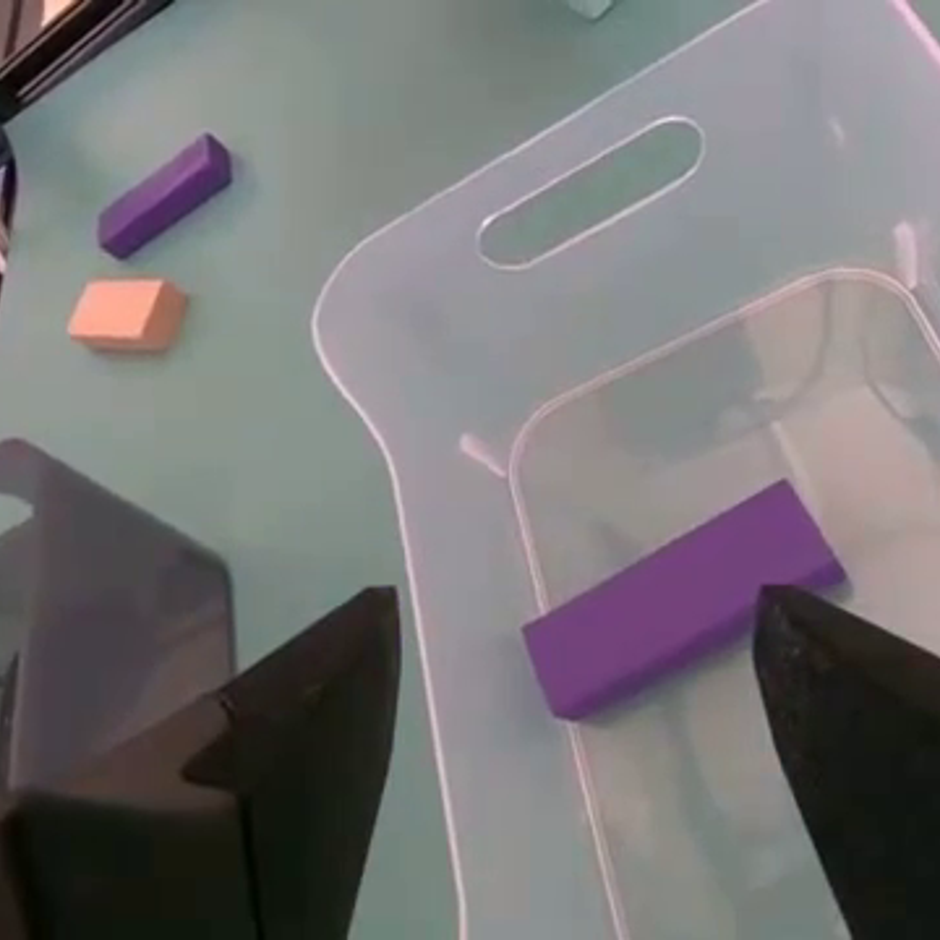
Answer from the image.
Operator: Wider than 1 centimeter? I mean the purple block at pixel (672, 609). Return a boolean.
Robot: true
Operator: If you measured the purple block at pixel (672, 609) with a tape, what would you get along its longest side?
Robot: 7.4 centimeters
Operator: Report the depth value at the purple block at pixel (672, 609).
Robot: 19.6 centimeters
